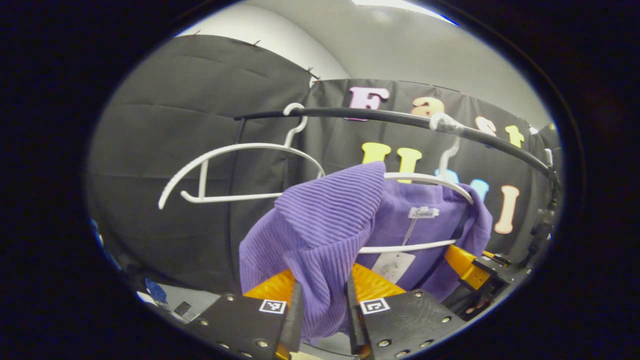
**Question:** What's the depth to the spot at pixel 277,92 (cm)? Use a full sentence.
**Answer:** In this image, the depth of the spot at pixel 277,92 is roughly 95.5 cm.

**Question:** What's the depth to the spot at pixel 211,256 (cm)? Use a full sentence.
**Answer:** In this image, the depth of the spot at pixel 211,256 is roughly 73.5 cm.

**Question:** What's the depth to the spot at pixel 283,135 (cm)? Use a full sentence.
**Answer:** In this image, the depth of the spot at pixel 283,135 is roughly 105.2 cm.

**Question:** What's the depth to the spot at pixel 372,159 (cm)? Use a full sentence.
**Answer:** In this image, the depth of the spot at pixel 372,159 is roughly 86.0 cm.

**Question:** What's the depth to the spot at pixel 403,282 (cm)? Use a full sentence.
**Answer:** In this image, the depth of the spot at pixel 403,282 is roughly 17.5 cm.

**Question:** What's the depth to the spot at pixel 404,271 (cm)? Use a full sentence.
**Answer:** In this image, the depth of the spot at pixel 404,271 is roughly 17.6 cm.

